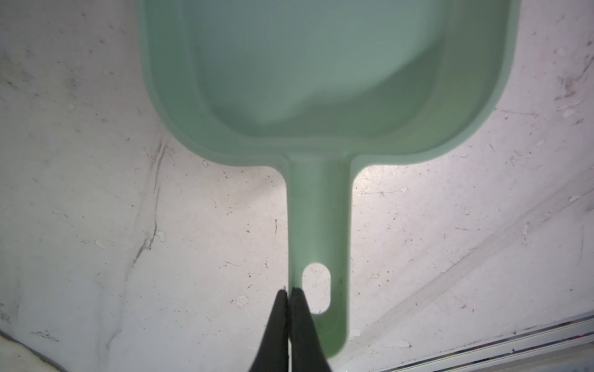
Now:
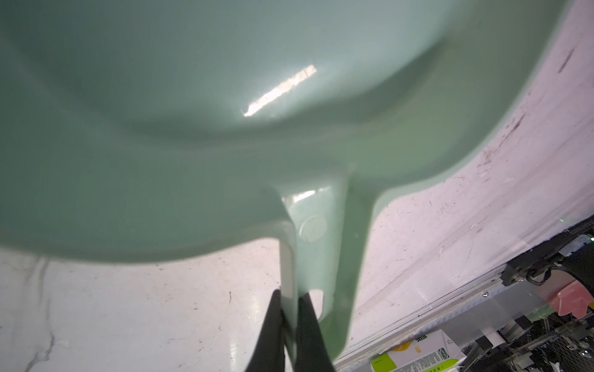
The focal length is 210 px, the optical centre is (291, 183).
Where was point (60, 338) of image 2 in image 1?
[159, 229]
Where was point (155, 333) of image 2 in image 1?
[217, 249]
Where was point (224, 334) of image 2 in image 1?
[269, 275]
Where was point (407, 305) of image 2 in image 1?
[487, 317]
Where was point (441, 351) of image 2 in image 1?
out of view
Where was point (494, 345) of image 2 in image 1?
out of view
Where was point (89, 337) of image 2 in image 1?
[175, 235]
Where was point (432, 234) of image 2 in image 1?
[505, 198]
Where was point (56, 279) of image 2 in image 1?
[165, 169]
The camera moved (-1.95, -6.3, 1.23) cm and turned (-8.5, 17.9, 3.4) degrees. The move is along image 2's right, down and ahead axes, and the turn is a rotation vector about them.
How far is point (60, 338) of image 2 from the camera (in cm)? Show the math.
Same point in image 1: (159, 229)
Lens distortion: small, but non-square pixels can throw off triangulation
Depth ≈ 11.9 cm
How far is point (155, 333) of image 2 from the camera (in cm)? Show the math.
Same point in image 1: (217, 249)
Lens distortion: small, but non-square pixels can throw off triangulation
Depth ≈ 14.2 cm
